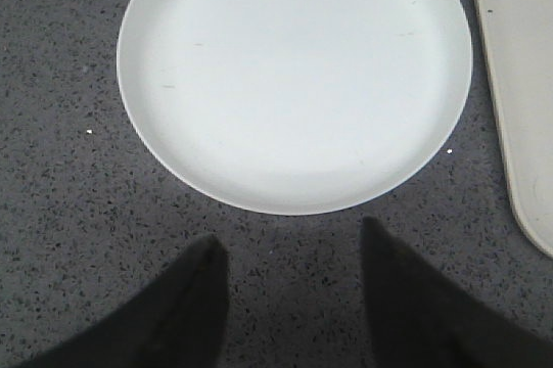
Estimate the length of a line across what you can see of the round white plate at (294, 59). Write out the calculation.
Real span ≈ 18.2 cm
Opposite edges: (118, 71), (470, 71)
Apparent span = 470 − 118 = 352 px
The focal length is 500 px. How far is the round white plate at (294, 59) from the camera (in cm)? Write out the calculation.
Distance = focal length × real span / apparent span = 500 × 18.2 / 352 = 25.9 cm
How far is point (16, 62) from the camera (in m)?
0.287
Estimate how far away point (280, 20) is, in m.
0.293
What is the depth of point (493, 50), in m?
0.281
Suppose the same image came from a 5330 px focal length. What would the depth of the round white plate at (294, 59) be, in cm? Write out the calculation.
Distance = focal length × real span / apparent span = 5330 × 18.2 / 352 = 275.6 cm
